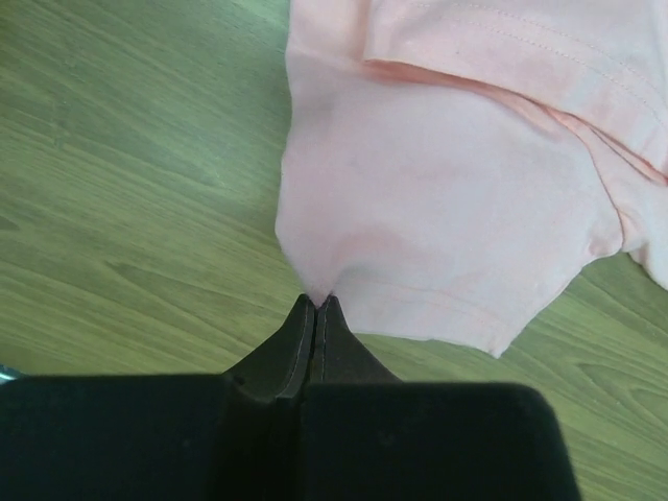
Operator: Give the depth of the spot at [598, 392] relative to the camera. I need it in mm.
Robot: 268
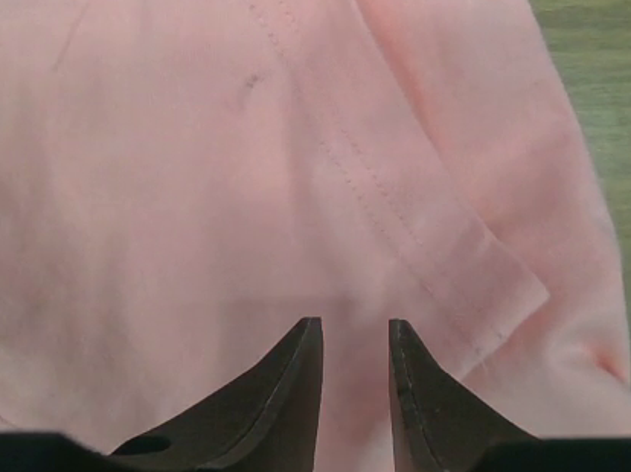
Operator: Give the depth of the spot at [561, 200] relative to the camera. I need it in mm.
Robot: 164
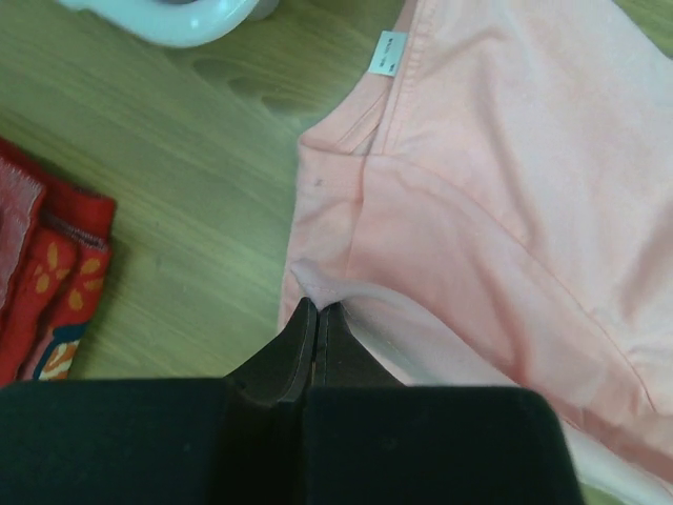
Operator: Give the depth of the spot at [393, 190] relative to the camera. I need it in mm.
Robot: 252
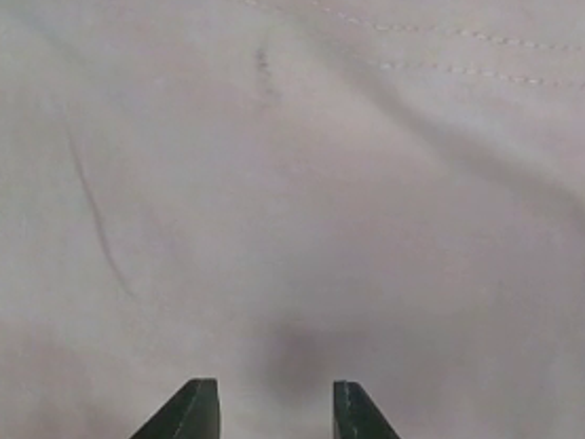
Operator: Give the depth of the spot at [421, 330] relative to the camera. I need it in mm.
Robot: 177
